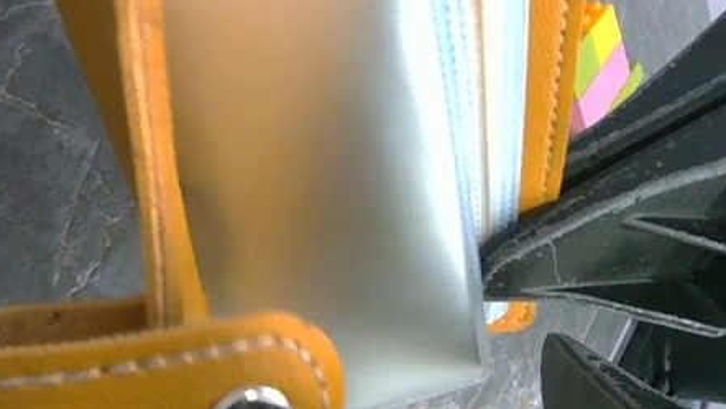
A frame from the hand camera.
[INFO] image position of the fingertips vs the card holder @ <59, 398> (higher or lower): Higher.
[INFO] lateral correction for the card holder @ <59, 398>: Left 2.2 centimetres.
